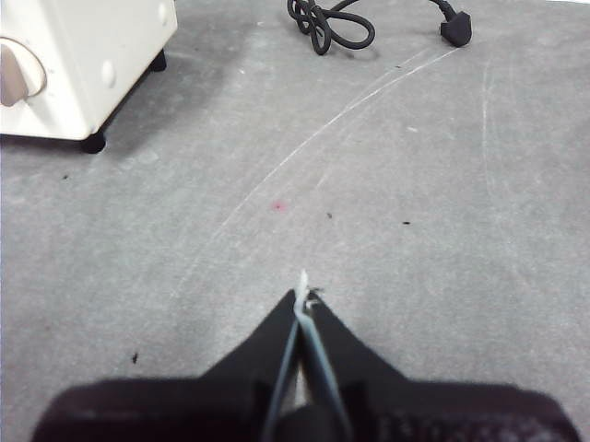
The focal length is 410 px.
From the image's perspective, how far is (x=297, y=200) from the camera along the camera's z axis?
292 millimetres

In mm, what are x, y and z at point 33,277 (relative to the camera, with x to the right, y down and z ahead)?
(-151, 33, 235)

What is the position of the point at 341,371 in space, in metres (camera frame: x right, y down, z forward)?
(0.008, 0.030, 0.081)

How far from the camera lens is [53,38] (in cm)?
23.6

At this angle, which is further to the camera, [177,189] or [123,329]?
[177,189]

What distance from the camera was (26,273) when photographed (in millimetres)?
236

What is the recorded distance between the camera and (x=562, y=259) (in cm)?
26.4

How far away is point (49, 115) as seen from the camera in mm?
270

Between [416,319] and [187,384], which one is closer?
[187,384]

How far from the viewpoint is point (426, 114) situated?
381 millimetres

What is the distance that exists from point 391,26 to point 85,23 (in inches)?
15.14

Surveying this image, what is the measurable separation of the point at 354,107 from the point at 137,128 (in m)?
0.191

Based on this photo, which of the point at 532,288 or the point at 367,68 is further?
the point at 367,68

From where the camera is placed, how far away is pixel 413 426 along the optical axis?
0.173 feet

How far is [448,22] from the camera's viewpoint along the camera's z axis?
48.2 cm

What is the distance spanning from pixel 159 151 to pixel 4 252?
0.411 ft

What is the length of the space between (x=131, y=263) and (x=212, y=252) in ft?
0.153
